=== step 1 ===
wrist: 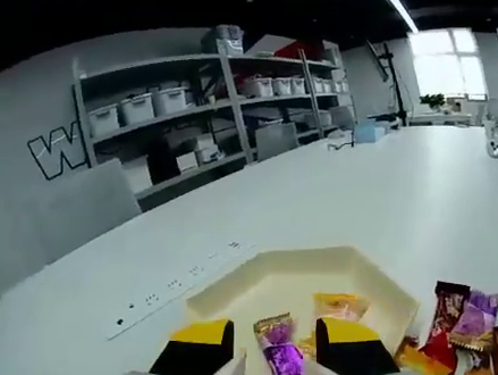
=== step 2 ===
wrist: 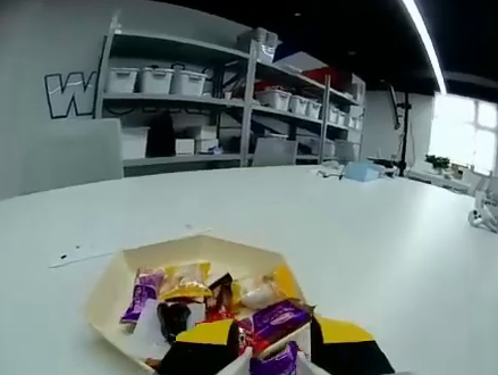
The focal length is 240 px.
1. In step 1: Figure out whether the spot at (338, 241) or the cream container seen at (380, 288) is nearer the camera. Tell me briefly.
The cream container seen at (380, 288) is the nearer one.
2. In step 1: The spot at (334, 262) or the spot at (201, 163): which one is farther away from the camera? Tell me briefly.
The more distant is the spot at (201, 163).
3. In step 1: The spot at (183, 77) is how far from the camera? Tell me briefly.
About 2550mm.
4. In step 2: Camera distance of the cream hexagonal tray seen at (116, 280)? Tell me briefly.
I'd say 206mm.
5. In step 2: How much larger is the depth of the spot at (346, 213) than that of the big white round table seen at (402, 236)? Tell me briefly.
139mm behind.
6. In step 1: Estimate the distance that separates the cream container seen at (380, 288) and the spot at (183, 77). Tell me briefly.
About 2897mm apart.
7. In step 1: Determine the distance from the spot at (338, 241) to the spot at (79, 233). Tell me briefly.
Best guess: 897mm.
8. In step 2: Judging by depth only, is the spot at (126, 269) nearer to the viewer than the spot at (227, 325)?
No
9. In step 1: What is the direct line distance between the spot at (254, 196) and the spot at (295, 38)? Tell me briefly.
Somewhere around 4250mm.
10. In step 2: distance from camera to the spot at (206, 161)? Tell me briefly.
I'd say 2949mm.
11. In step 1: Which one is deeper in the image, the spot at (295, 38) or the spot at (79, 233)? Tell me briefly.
The spot at (295, 38) is further away.
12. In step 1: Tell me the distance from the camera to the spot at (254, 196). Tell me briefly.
The depth is 660mm.
